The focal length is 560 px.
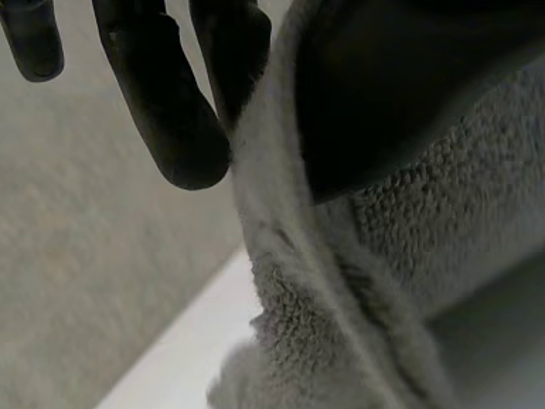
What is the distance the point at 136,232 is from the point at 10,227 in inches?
5.71

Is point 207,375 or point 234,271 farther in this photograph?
point 234,271

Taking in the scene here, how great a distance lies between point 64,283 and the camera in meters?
0.62

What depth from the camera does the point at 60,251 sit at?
62.3 centimetres

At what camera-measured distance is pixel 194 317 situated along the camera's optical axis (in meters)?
0.64

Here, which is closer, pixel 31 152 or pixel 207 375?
pixel 207 375

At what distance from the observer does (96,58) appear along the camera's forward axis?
635 millimetres

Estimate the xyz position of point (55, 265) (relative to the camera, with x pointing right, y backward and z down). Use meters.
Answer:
(-0.252, -0.621, 0.071)

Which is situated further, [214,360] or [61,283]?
[61,283]

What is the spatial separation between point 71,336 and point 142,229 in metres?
0.15

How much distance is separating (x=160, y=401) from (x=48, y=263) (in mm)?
211

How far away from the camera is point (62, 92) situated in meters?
0.62

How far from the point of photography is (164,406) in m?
0.53

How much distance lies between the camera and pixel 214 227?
0.69m

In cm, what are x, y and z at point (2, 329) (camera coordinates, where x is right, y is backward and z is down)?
(-31.0, -59.9, 14.3)

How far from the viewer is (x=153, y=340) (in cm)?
66.5

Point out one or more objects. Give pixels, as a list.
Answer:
- cloth (387, 273)

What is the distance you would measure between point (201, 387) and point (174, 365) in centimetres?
8.1
